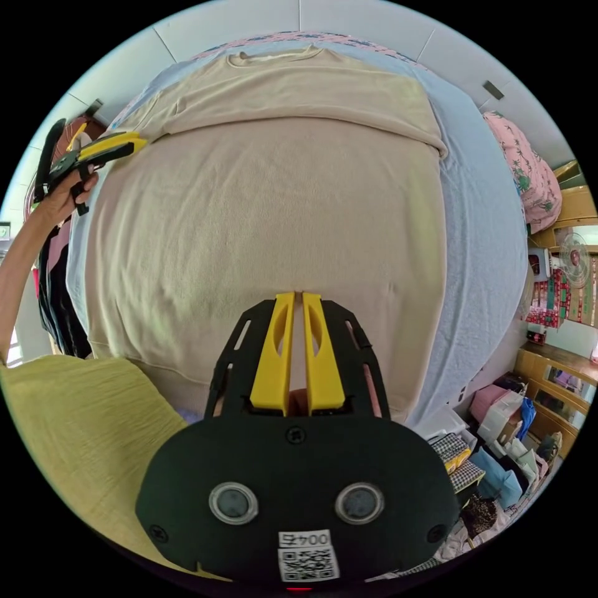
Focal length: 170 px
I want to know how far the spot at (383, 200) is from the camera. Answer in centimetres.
~15.9 cm
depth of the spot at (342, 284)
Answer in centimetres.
~16.9 cm
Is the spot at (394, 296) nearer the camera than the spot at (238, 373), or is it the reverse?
The spot at (238, 373)
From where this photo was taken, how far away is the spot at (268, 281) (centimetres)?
~16.9 cm
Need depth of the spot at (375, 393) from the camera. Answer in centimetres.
~6.2 cm
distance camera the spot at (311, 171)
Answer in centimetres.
~15.7 cm
